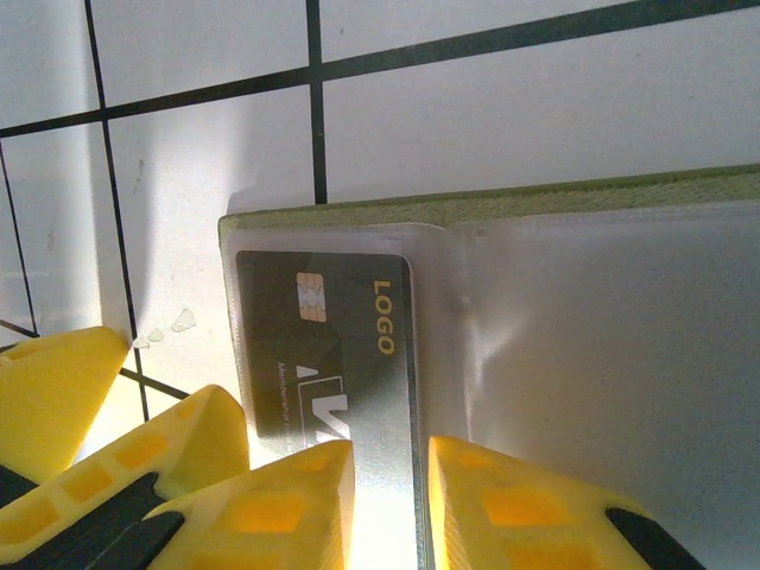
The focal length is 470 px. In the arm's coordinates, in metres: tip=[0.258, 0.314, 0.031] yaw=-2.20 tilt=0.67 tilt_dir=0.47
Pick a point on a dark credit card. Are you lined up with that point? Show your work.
Dark credit card: pixel (322, 333)
Spot straight below the gripper: (426, 434)
Gap right in the image ≈ -0.028 m
Gap up in the image ≈ 0.019 m
Image right, in the arm's axes = (cos(yaw), sin(yaw)) = (cos(-2.20), sin(-2.20)) = (-0.589, -0.808)
Image up, in the arm's axes = (-sin(yaw), cos(yaw)) = (0.808, -0.589)
Move = gap right × image right + gap up × image up = -0.028 × (-0.589, -0.808) + 0.019 × (0.808, -0.589) = (0.032, 0.011) m
Target = tip + move = (0.258, 0.314) + (0.032, 0.011) = (0.290, 0.325) m
Distance to move = √(0.032² + 0.011²) = 0.034 m
Lined up (within 0.02 m)? 0.034 ≥ 0.02, so no
